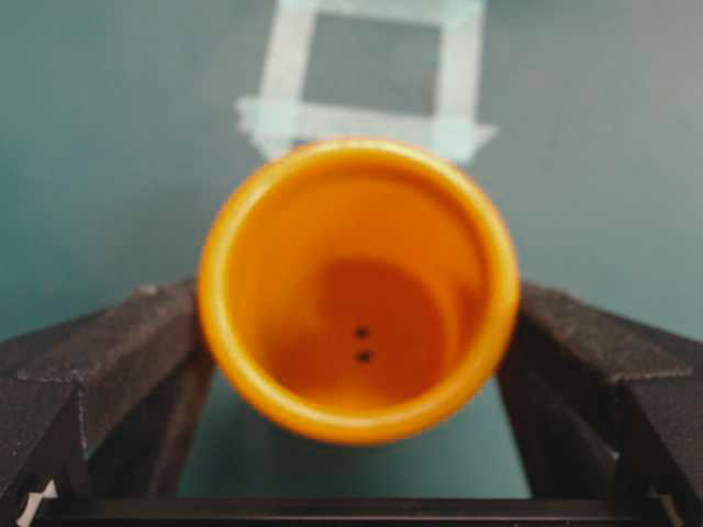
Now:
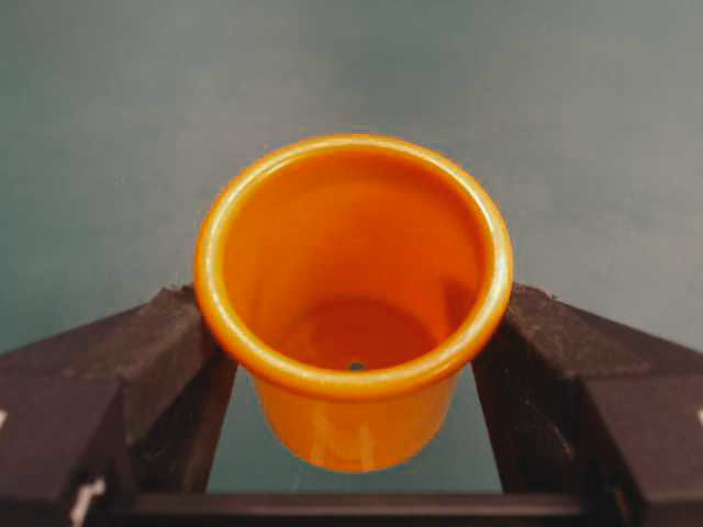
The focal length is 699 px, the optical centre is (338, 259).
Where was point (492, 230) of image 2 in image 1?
moved
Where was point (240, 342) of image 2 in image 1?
moved
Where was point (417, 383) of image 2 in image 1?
moved
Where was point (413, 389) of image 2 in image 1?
moved
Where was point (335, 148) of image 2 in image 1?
moved
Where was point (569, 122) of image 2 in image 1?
out of view
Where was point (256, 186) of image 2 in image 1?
moved
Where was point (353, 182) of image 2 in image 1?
moved
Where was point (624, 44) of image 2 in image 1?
out of view
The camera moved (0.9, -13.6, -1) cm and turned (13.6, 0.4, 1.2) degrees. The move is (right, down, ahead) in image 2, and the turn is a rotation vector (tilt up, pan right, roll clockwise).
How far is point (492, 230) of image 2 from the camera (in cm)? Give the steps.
Same point in image 1: it moved, so can't triangulate
Estimated depth ~ 12.5 cm
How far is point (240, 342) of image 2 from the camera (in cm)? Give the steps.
Same point in image 1: it moved, so can't triangulate
Estimated depth ~ 11.3 cm
